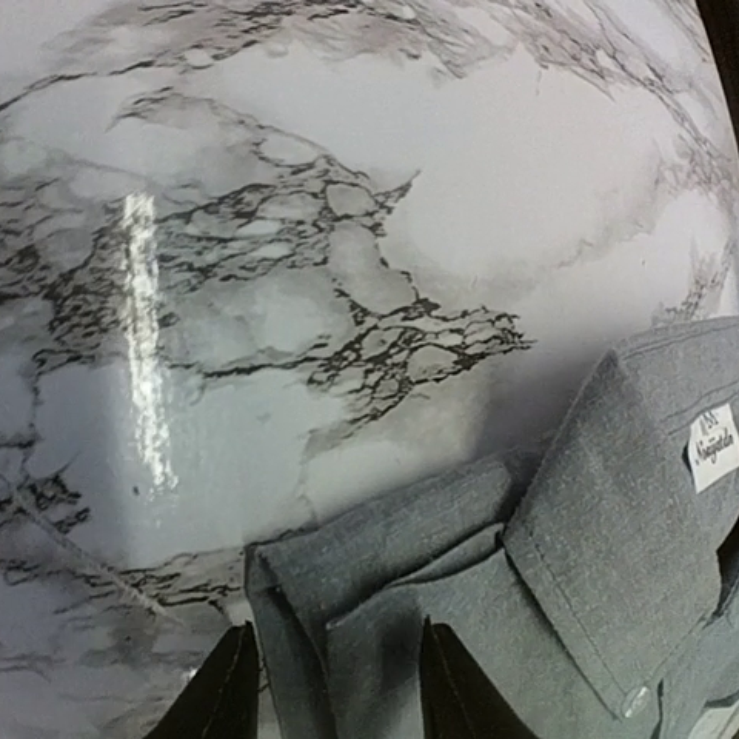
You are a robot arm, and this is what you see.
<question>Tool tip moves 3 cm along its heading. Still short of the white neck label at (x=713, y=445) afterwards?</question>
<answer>yes</answer>
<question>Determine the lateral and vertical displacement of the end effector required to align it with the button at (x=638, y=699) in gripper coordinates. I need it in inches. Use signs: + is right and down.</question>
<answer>[3.9, 2.4]</answer>
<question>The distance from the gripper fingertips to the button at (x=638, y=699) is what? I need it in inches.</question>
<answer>4.6</answer>
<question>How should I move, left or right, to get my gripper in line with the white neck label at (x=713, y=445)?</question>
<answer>right</answer>
